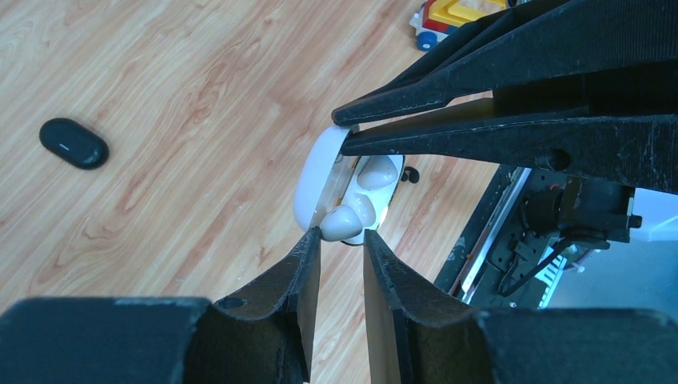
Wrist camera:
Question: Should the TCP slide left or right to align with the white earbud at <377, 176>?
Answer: Right, that's it.

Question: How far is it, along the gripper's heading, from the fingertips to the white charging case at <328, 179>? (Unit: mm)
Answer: Around 13 mm to go.

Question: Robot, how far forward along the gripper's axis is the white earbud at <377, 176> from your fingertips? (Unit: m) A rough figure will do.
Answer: I'd say 0.02 m.

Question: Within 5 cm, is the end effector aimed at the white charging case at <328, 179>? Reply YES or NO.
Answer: YES.

